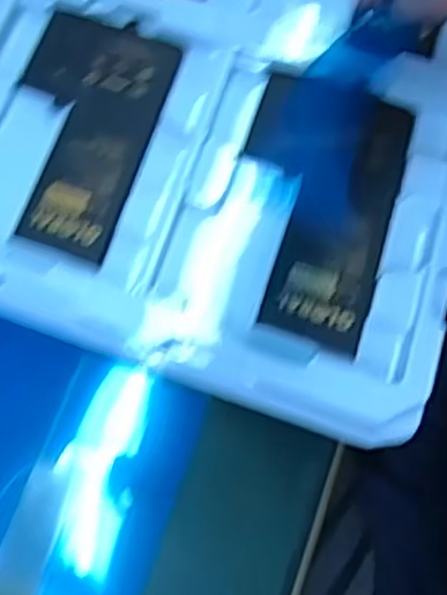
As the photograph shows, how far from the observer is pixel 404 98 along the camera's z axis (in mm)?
305

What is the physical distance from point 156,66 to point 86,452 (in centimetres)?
16.8

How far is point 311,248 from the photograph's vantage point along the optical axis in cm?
28.7

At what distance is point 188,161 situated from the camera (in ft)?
0.961

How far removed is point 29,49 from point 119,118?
5.4cm

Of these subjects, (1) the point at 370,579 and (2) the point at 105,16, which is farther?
(1) the point at 370,579

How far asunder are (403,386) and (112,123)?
15.3cm

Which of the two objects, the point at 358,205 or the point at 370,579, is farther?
the point at 370,579

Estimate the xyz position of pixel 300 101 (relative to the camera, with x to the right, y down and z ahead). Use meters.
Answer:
(0.034, -0.085, 0.303)

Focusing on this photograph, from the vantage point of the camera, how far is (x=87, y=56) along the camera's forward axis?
30.2 cm

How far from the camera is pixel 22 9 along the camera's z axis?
0.991ft

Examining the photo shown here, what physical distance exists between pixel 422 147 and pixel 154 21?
0.418 ft

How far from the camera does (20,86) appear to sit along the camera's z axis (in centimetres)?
29.8

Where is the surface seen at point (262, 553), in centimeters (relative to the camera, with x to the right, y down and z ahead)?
(1.5, 10.1, 31.1)

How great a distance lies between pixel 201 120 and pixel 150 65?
0.035 metres

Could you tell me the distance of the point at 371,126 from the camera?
30.2cm

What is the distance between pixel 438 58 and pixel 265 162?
0.284 ft

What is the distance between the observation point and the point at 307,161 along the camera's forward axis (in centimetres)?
29.8

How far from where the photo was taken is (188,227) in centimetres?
28.7

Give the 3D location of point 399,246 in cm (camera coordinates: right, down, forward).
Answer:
(6.8, -2.1, 29.0)
